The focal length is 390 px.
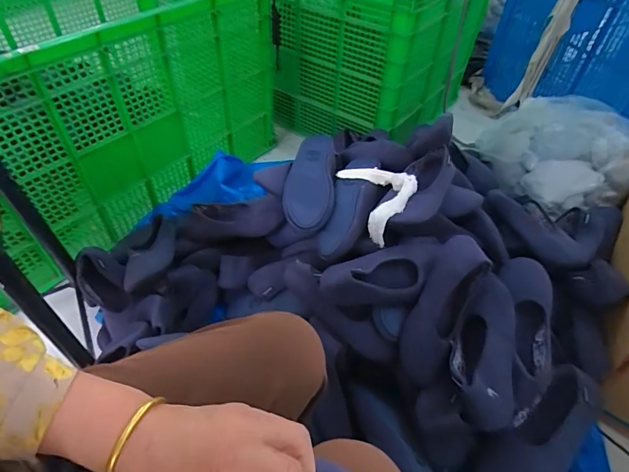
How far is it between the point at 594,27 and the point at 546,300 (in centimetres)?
119.9

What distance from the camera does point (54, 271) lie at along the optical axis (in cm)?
95.4

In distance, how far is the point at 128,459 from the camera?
0.257 meters

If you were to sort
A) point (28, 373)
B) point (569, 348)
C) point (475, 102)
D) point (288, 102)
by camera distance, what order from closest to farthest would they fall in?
point (28, 373) → point (569, 348) → point (288, 102) → point (475, 102)

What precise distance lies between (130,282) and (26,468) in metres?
0.522

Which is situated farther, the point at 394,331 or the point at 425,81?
the point at 425,81

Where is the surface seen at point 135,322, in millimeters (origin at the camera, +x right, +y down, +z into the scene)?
(-344, 165, 740)

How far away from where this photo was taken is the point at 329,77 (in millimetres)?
1257

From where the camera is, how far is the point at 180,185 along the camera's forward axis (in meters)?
1.189

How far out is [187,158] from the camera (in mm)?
1114

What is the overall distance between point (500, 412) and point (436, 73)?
109.8 centimetres

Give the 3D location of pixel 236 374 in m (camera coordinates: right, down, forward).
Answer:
(-0.080, 0.142, 0.401)

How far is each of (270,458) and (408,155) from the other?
696mm

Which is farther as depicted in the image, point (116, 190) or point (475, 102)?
point (475, 102)

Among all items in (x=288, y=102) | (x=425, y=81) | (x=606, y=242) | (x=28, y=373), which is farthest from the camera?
(x=288, y=102)

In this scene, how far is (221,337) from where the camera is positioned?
410 millimetres

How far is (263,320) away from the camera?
0.424 m

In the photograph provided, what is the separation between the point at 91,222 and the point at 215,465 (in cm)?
93.4

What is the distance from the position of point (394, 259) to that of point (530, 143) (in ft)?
2.492

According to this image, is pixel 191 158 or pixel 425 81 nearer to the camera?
pixel 191 158

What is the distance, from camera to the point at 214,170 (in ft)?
3.881

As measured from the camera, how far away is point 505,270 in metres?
0.740

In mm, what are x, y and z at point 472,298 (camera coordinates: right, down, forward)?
(268, 106, 683)
